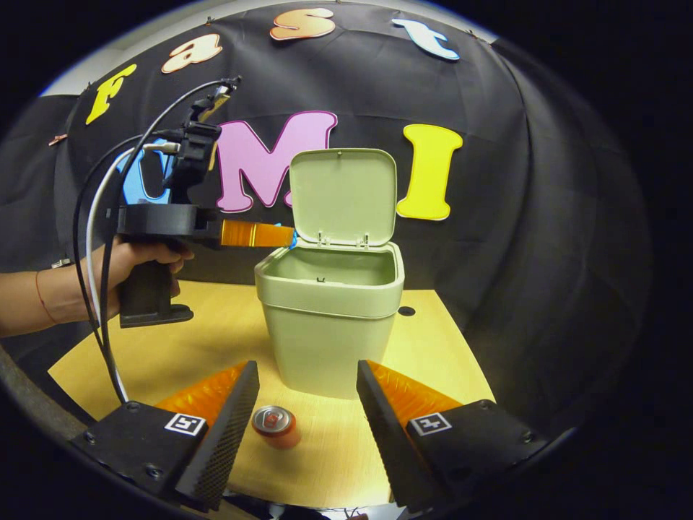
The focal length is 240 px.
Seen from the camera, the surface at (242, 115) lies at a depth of 43.4 cm.
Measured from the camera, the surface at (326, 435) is 27.7 cm away.
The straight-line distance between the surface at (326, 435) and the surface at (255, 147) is 71.7 cm.
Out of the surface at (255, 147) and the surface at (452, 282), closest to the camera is the surface at (255, 147).
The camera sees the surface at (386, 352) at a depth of 48.7 cm.
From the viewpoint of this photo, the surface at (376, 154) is 34.7 cm away.
